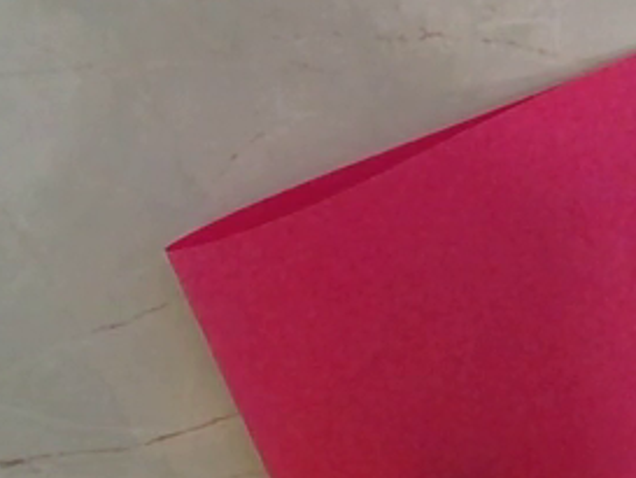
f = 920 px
* **distance camera to the point at column 371, row 441:** 86mm
* **the point at column 476, row 273 range from camera:** 83mm
* **3D dist the point at column 448, row 404 to the point at column 59, row 308:** 36mm
* **the point at column 606, row 185 z-depth:** 82mm
* **the point at column 59, row 308 depth (from camera):** 82mm
